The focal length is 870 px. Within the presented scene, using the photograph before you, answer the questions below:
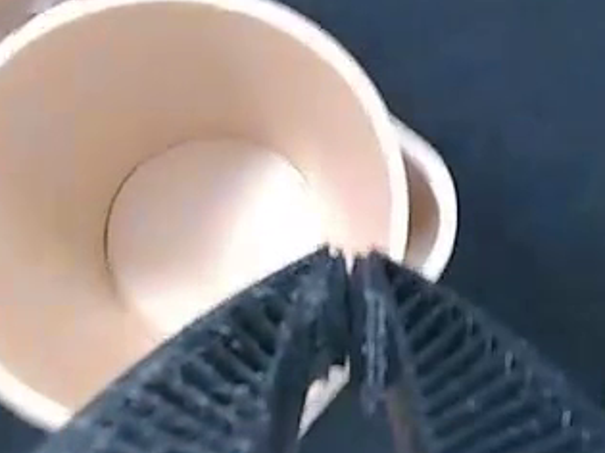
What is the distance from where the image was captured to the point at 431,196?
0.188 metres

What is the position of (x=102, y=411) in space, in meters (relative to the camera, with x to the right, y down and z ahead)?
(-0.021, 0.020, 0.100)

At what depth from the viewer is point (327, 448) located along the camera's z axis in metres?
0.322

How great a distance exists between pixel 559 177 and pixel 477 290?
0.055 metres

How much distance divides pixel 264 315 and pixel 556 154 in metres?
0.240

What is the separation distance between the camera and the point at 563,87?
0.328m

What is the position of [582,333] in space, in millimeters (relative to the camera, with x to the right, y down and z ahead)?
(107, 41, 330)

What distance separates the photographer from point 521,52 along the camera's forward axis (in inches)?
12.86

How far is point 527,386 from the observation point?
0.100 meters

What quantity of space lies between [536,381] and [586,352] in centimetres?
24.6

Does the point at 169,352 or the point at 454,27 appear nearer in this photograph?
the point at 169,352

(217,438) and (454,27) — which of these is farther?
(454,27)

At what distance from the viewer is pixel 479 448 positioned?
0.307ft

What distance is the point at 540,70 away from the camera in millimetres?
327

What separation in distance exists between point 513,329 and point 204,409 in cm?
24.6

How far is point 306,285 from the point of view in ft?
0.408
